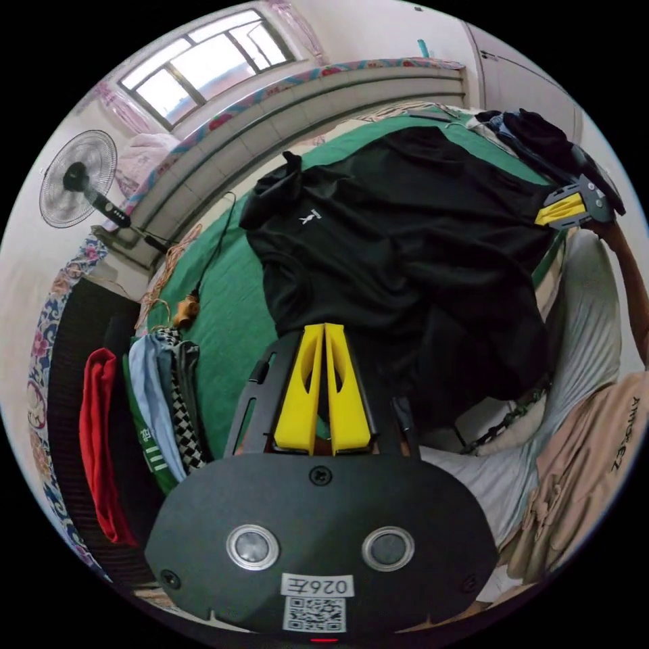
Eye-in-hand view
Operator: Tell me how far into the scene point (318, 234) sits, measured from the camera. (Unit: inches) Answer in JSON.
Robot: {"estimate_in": 13.4}
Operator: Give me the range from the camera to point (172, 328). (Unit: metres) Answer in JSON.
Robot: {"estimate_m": 0.422}
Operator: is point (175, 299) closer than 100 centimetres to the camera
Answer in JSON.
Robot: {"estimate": true}
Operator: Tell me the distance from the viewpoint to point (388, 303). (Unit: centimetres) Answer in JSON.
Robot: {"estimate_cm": 25.4}
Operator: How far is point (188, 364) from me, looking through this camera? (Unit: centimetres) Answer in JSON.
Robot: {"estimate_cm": 36.4}
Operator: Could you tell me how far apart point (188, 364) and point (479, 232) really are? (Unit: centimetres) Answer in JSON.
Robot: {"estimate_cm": 63.4}
